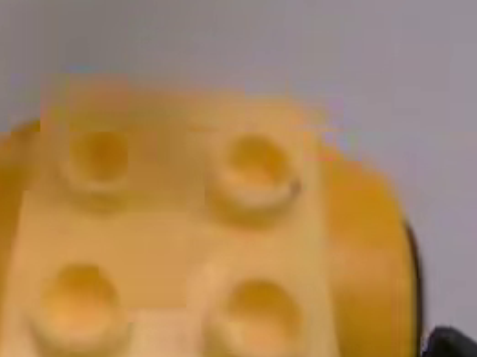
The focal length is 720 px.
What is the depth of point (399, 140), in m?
0.13
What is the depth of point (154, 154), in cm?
7.6
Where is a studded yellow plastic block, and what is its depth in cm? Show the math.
Position in the image: (167, 293)
Edge pixels: (15, 237), (326, 267)
Size in pixels = √((326 − 15)² + (267 − 237)²) = 312 px
True size ≈ 3.1 cm
Depth = focal length × true size ÷ size in pixels = 720 × 3.1 ÷ 312 = 7.2 cm
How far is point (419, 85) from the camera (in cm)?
14.2
